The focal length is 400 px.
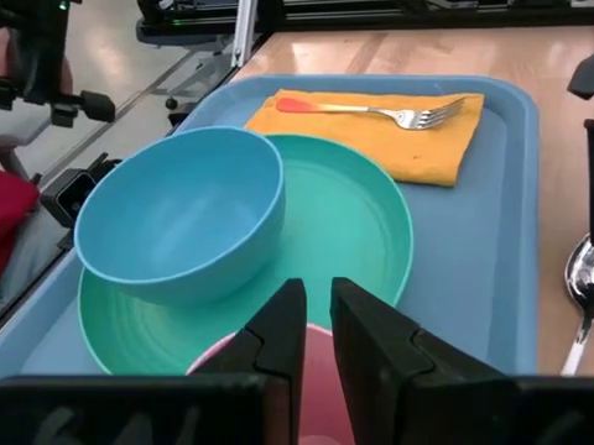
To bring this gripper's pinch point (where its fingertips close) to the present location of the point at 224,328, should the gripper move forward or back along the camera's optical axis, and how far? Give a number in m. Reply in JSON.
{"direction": "forward", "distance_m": 0.165}

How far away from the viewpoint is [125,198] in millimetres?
308

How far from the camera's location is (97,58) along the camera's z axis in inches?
123.77

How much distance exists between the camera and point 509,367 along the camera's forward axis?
0.222m

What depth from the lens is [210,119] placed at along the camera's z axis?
1.573 ft

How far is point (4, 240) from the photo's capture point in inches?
25.67

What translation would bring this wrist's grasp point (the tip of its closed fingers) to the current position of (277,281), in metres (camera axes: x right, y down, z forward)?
(-0.020, 0.025, 0.192)

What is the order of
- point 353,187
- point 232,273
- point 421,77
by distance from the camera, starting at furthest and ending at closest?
1. point 421,77
2. point 353,187
3. point 232,273

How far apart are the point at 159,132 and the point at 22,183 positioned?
152.7cm

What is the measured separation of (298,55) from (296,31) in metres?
0.083

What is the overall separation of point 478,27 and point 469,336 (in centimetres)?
44.2

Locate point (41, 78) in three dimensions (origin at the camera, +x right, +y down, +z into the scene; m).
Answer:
(-0.269, -0.152, 0.404)

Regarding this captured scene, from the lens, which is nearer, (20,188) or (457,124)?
(457,124)

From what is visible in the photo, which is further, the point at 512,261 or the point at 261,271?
the point at 261,271

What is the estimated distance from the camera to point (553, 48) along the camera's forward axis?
0.462m

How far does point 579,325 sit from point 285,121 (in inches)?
12.60

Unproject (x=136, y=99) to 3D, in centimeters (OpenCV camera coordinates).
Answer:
(-102.3, -78.3, 249.1)

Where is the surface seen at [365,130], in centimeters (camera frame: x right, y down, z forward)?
(6.8, -9.3, 40.8)

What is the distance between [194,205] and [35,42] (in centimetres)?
25.2

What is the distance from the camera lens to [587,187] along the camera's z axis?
321 mm

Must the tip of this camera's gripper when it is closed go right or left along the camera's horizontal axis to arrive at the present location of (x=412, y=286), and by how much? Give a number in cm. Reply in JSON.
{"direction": "right", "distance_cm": 7.6}

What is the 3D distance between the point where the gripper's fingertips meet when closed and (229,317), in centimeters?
18.6

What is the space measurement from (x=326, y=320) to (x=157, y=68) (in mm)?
2927

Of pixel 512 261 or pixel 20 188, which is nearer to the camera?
pixel 512 261

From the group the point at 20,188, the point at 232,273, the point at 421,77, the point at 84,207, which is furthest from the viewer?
the point at 20,188

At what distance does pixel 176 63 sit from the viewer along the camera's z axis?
8.969 ft

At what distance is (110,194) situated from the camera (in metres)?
0.299
